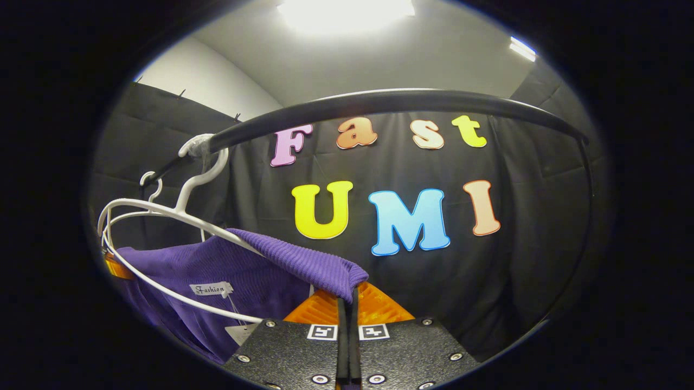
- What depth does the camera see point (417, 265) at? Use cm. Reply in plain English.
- Approximately 65.2 centimeters.
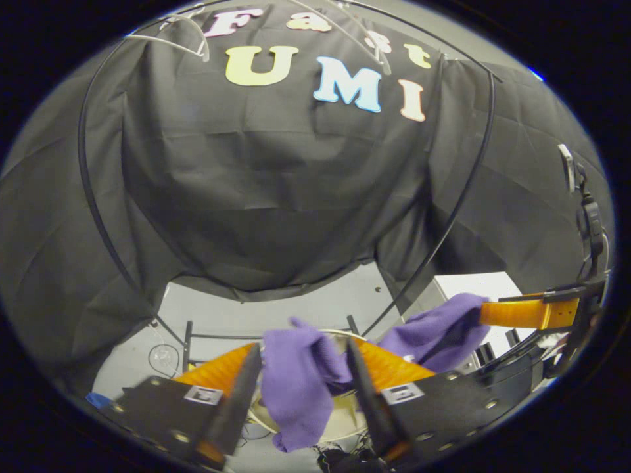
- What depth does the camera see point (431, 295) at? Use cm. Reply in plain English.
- Approximately 79.5 centimeters.
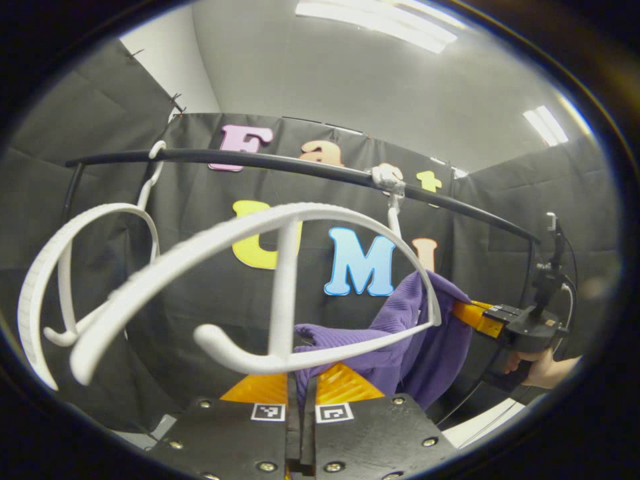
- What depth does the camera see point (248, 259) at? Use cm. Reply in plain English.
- Approximately 80.1 centimeters.
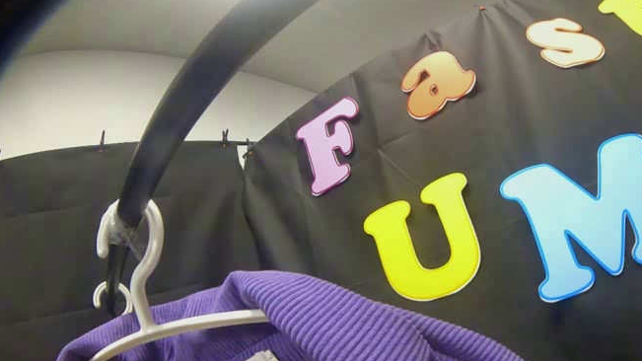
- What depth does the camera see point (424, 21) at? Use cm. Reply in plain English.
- Approximately 220.9 centimeters.
